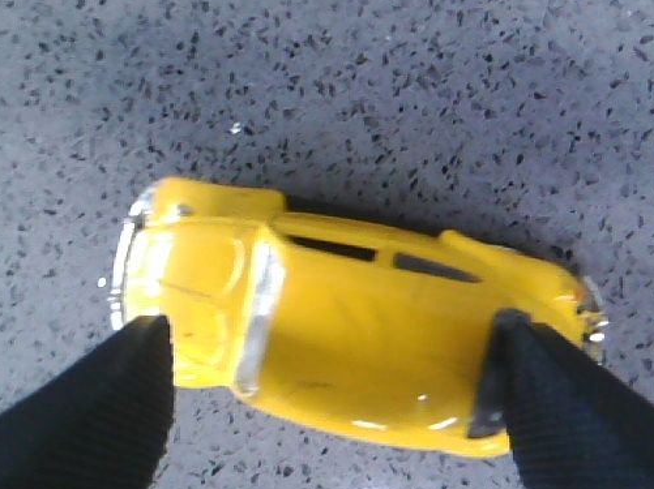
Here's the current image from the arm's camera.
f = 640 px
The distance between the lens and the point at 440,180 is 16 cm.
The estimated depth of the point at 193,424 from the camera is 17 cm.
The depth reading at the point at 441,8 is 15 cm.
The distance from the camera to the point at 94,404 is 9 cm.
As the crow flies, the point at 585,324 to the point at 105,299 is 12 cm.
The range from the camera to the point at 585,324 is 14 cm.
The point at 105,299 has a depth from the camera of 17 cm.
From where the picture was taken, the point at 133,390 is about 10 cm away.
